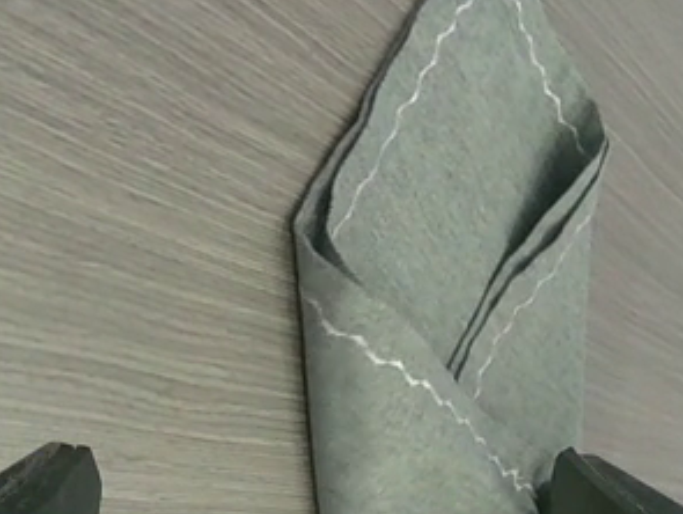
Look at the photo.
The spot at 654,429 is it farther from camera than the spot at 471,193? Yes.
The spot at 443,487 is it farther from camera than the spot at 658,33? No.
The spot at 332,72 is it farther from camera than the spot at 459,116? No.
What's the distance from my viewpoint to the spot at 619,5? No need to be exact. 59 cm.
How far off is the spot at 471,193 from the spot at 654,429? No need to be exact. 34 cm.
